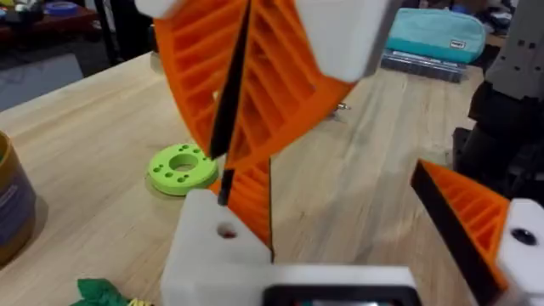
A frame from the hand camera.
[request] Is the spot at (328, 287) located more distant from the camera compared to the spot at (530, 286)?
[reply] No.
[request] How far apart, point to point, are the bare white holder at (212, 254) and the spot at (344, 160)? [millimeters] Leave out the unit.
[reply] 388
[request] please estimate depth for the bare white holder at (212, 254)
[millimeters] Leave out the unit.
[reply] 101
[request] By what amount is the spot at (360, 172) deeper than the spot at (241, 102)? [millimeters] Leave out the unit.
[reply] 316
[request] For the log: distance between the spot at (91, 194) and the spot at (241, 102)? [millimeters] Leave out the unit.
[reply] 336
